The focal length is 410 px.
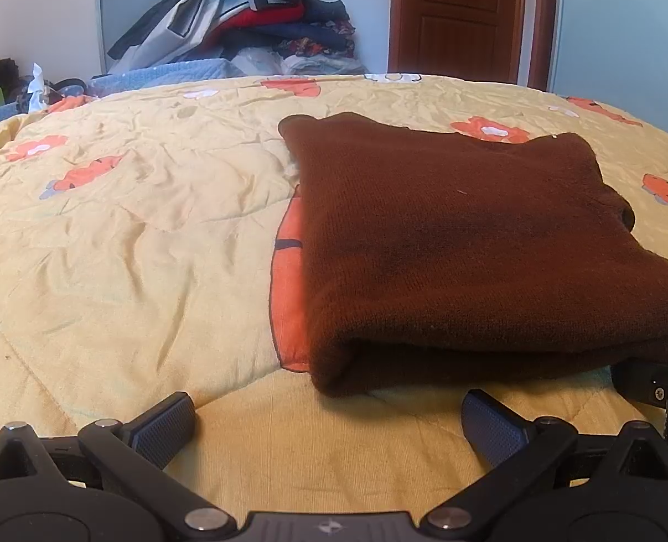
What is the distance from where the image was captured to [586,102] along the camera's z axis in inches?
27.44

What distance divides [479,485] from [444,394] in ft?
0.287

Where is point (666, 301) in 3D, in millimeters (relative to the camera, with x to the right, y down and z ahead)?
(149, 11, 142)

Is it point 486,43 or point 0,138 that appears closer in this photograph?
point 0,138

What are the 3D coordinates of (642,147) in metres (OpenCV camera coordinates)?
(0.457, -0.192, 0.471)

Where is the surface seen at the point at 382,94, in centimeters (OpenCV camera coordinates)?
(7.0, -25.6, 56.2)

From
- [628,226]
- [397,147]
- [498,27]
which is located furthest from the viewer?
[498,27]

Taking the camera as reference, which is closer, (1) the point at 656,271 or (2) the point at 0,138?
(1) the point at 656,271

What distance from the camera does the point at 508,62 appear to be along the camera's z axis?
2.353 metres

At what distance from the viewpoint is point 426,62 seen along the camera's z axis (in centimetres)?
231.7

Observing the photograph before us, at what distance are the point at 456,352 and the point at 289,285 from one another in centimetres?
9.0

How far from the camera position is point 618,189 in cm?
32.5

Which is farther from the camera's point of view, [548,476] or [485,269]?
[485,269]

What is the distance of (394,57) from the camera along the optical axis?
90.13 inches

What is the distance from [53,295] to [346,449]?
0.583 ft

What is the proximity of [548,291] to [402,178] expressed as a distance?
0.329ft

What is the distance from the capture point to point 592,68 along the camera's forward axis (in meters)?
1.088

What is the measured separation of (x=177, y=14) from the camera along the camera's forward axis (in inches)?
57.64

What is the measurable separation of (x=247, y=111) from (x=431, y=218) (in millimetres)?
368

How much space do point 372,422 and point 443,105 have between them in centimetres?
49.4

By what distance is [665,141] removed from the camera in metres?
0.534

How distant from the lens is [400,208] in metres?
0.192

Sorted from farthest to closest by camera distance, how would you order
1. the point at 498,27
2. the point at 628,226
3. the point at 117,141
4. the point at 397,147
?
the point at 498,27
the point at 117,141
the point at 397,147
the point at 628,226
